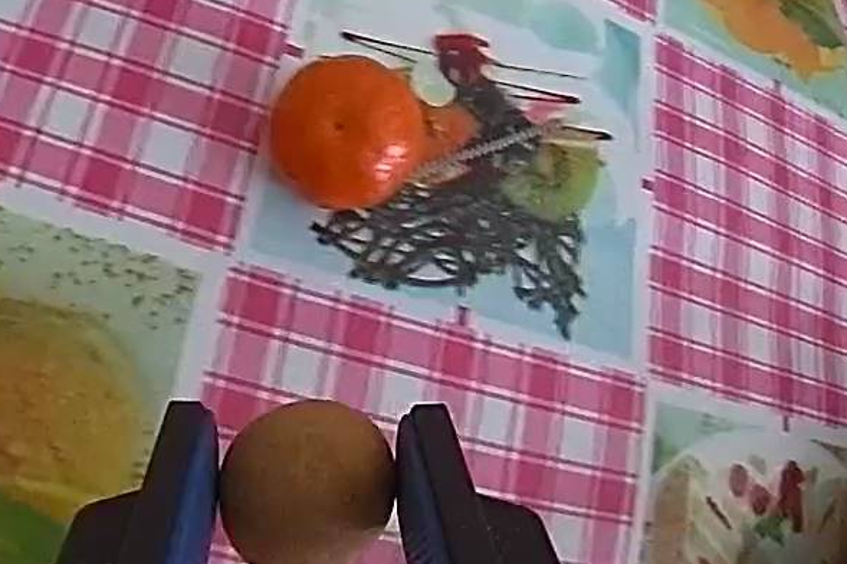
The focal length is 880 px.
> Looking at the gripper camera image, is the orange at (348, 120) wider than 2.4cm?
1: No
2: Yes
2
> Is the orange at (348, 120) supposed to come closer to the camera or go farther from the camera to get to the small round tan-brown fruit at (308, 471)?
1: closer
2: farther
1
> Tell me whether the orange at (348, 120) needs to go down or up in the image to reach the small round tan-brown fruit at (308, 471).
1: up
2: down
2
